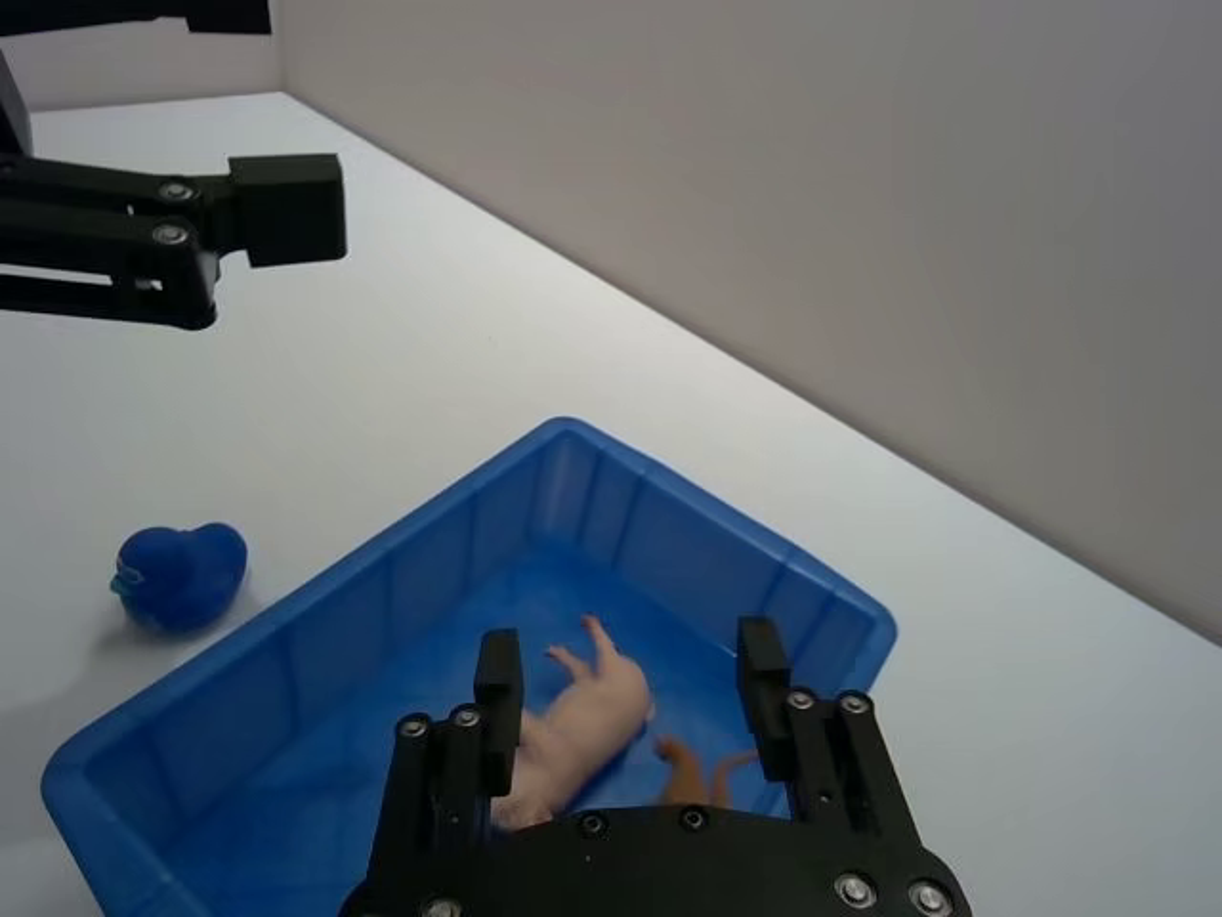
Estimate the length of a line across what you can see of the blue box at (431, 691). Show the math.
True size ≈ 25.4 cm
Edges: (79, 865), (764, 527)
Size in the image = √((764 - 79)² + (865 - 527)²) = 764 px
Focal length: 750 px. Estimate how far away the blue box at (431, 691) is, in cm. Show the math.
Depth = focal length × true size / size in the image = 750 × 25.4 / 764 = 24.9 cm
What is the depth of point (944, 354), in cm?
47.4
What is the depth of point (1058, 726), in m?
0.37
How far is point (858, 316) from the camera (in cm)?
50.0
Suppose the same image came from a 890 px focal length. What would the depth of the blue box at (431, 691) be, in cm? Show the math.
Depth = focal length × true size / size in the image = 890 × 25.4 / 764 = 29.6 cm
